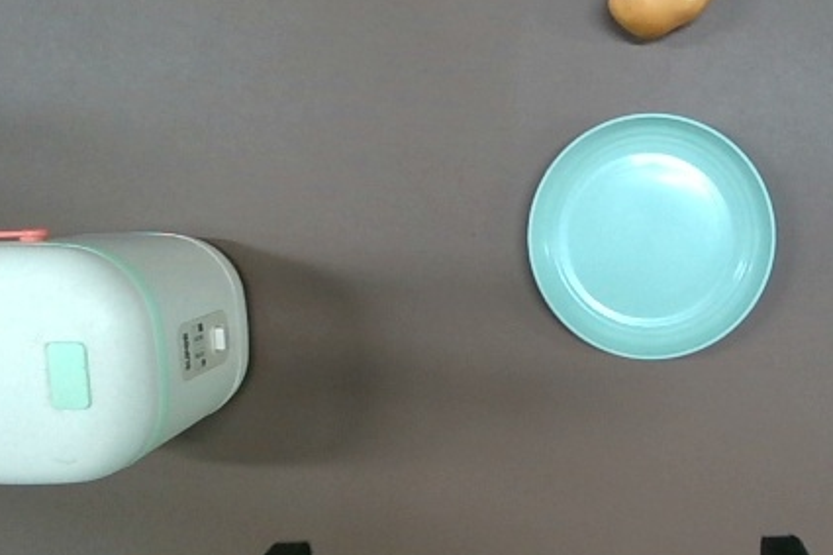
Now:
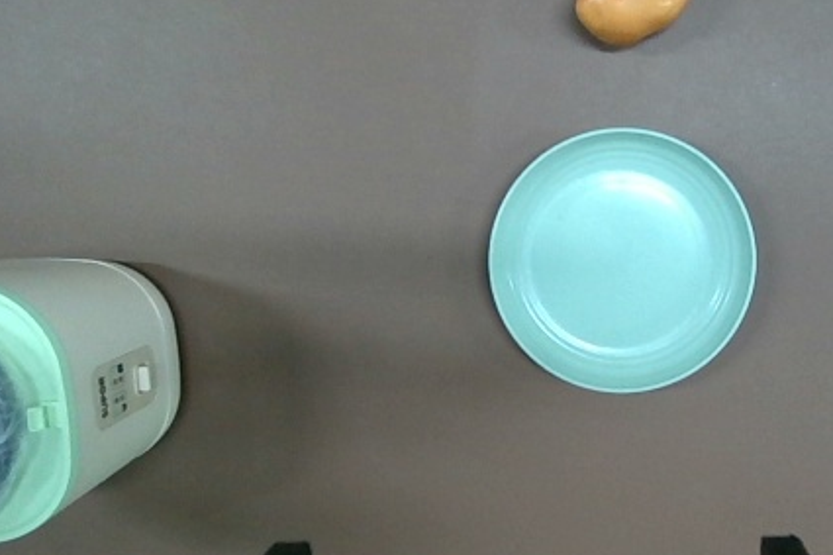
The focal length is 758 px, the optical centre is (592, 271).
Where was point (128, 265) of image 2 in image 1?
[204, 240]
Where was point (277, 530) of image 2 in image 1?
[333, 484]
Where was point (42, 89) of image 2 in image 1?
[131, 82]
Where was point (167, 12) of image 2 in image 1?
[242, 12]
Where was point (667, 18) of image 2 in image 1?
[692, 12]
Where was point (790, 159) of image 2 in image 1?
[808, 143]
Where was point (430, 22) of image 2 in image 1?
[476, 19]
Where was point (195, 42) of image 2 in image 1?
[265, 38]
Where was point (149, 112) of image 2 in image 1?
[225, 102]
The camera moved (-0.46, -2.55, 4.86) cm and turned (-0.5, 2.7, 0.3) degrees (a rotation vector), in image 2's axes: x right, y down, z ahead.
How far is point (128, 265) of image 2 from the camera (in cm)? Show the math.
Match in image 1: (204, 240)
Lens distortion: small
Corrected for the turn = (204, 240) rotated by (0.5, -2.7, -0.3) degrees = (157, 235)
Shift in y = 235 - 265 = -30 px
Pixels from centre = 235 - 271 = -36 px
Depth = (focal length * move down - pixels from centre * move ahead) / shift = (758 * (-2.55) - (-36) * 4.86) / (-30) = (-1932.9 - (-174.96)) / (-30) = -1757.94 / (-30) = 58.6 cm
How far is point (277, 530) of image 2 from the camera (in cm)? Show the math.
Match in image 1: (333, 484)
Lens distortion: small
Corrected for the turn = (333, 484) rotated by (0.5, -2.7, -0.3) degrees = (294, 482)
Shift in y = 482 - 530 = -48 px
Pixels from centre = 482 - 271 = 211 px
Depth = (focal length * move down - pixels from centre * move ahead) / shift = (758 * (-2.55) - 211 * 4.86) / (-48) = (-1932.9 - 1025.46) / (-48) = -2958.36 / (-48) = 61.6 cm
